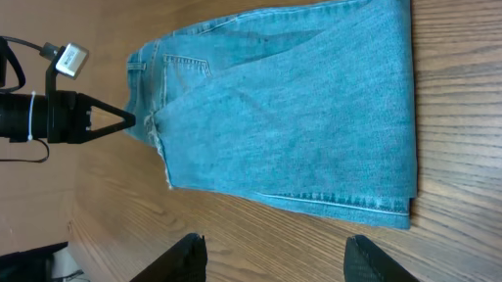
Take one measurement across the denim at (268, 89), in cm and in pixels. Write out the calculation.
Physical size ≈ 25.4 cm
Edge pixels: (266, 9), (273, 206)
Size in pixels = √((273 - 266)² + (206 - 9)²) = 197 px
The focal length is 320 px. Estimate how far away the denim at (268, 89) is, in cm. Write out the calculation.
Depth = focal length × physical size / size in pixels = 320 × 25.4 / 197 = 41.3 cm
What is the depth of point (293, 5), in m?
0.407
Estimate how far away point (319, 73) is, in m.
0.351
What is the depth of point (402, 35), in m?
0.292
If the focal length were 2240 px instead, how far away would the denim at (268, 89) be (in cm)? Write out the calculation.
Depth = focal length × physical size / size in pixels = 2240 × 25.4 / 197 = 288.8 cm
